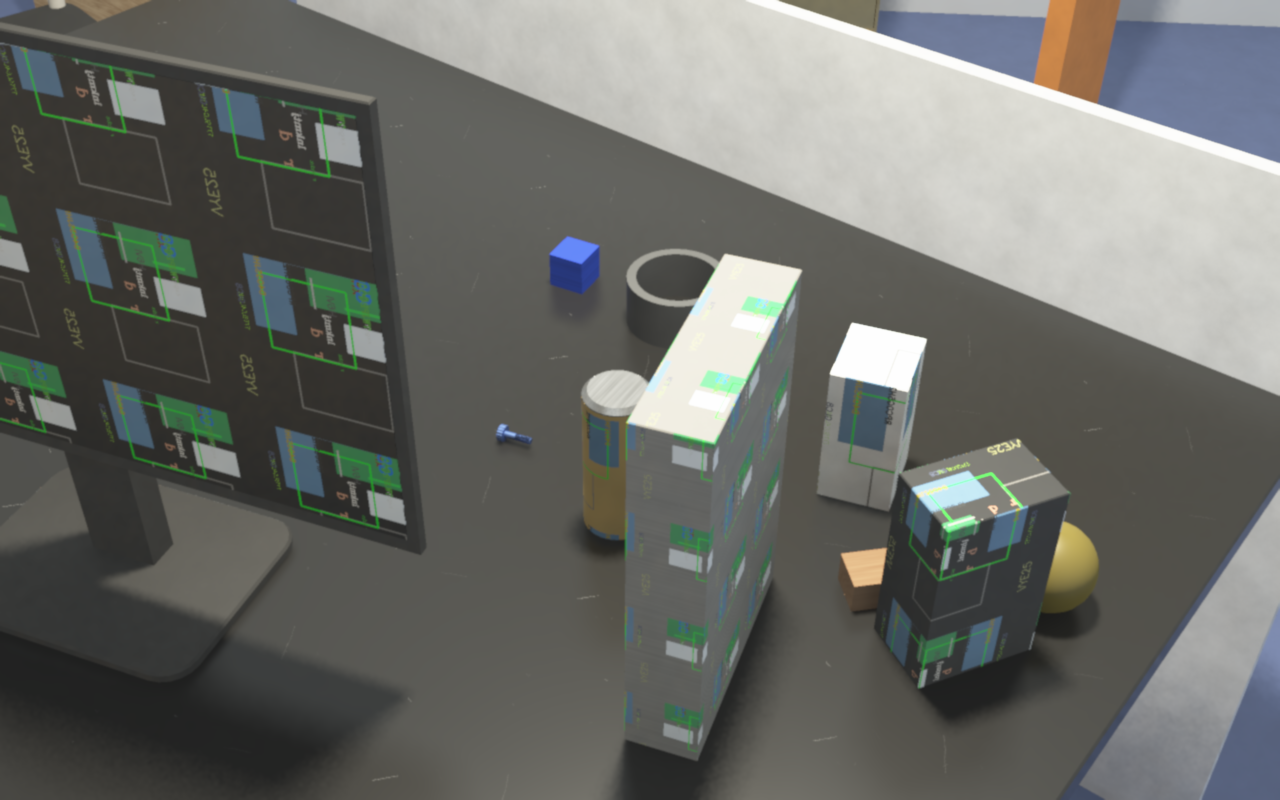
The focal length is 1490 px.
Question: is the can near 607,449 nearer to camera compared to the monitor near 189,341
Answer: No.

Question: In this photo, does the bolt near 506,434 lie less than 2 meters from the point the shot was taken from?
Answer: Yes.

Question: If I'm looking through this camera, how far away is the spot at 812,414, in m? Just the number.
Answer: 1.289

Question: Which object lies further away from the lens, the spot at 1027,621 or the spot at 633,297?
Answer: spot at 633,297

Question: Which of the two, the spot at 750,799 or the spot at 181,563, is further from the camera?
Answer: spot at 181,563

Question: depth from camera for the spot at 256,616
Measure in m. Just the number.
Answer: 1.100

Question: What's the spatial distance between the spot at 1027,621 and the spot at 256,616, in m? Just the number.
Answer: 0.560

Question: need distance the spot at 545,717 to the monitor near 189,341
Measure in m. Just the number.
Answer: 0.349

